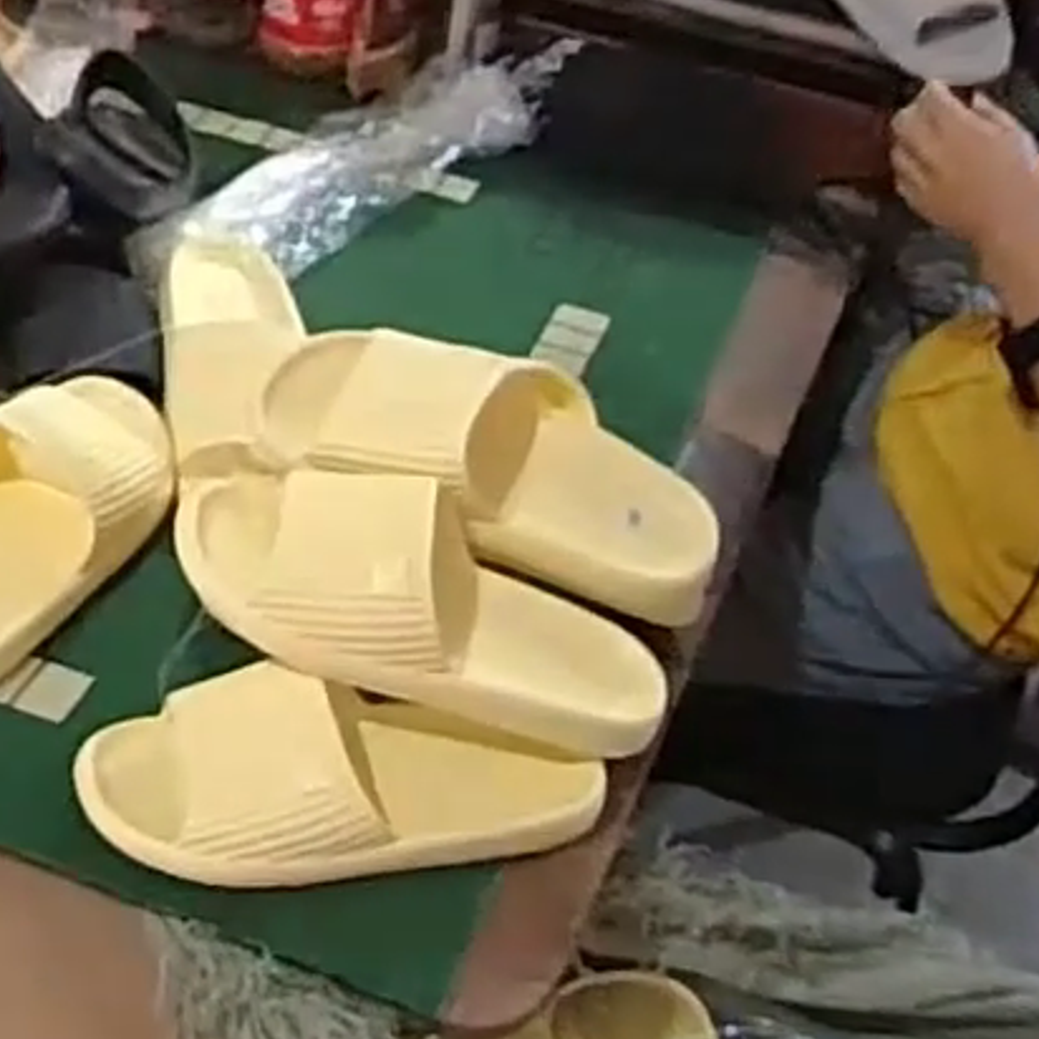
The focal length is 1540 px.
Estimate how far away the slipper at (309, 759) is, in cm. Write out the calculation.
Opposite edges: (73, 773), (608, 773)
Actual size parallel to the image plane ~ 25.9 cm
Apparent size = 608 - 73 = 535 px
Distance = focal length * actual size / apparent size = 1540 * 25.9 / 535 = 74.6 cm
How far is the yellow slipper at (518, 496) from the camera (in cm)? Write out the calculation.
Opposite edges: (293, 352), (715, 563)
Actual size parallel to the image plane ~ 25.0 cm
Apparent size = sqrt((715 - 293)**2 + (563 - 352)**2) = 472 px
Distance = focal length * actual size / apparent size = 1540 * 25.0 / 472 = 81.6 cm
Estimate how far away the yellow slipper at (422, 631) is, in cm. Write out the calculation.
Opposite edges: (175, 523), (666, 675)
Actual size parallel to the image plane ~ 25.2 cm
Apparent size = sqrt((666 - 175)**2 + (675 - 523)**2) = 514 px
Distance = focal length * actual size / apparent size = 1540 * 25.2 / 514 = 75.5 cm
